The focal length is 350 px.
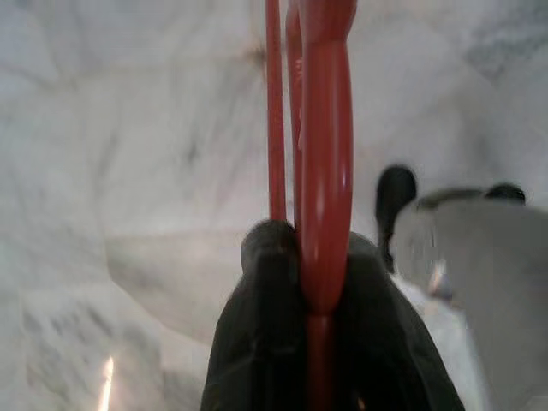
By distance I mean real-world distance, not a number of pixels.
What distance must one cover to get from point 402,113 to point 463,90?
0.358ft

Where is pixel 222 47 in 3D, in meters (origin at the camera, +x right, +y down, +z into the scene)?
(-0.100, -0.280, 0.628)

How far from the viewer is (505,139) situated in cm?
60.7

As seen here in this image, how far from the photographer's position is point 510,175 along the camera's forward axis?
24.07 inches

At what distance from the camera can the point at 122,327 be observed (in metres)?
0.736

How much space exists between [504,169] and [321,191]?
0.675 metres

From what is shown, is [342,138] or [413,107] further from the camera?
[413,107]

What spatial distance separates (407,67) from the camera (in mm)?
602

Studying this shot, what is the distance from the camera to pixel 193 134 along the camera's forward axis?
2.163ft

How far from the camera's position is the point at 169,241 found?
694 mm

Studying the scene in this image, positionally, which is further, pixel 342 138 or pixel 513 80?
pixel 513 80

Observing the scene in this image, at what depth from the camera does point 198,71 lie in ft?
2.101

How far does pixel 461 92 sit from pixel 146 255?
2.166 feet

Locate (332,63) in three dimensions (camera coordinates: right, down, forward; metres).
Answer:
(0.010, -0.025, 0.063)

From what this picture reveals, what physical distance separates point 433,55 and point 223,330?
0.657 m

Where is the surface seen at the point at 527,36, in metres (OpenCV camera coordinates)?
(0.413, -0.276, 0.580)

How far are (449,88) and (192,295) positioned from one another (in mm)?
615

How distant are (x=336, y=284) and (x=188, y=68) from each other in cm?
65.6

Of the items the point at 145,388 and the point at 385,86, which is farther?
the point at 145,388

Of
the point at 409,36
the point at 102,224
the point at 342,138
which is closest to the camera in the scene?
the point at 342,138

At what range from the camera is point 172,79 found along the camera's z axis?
0.647 metres

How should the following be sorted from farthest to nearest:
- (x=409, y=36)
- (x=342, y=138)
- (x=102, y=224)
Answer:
(x=102, y=224) → (x=409, y=36) → (x=342, y=138)

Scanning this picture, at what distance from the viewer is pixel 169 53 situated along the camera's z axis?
25.13 inches
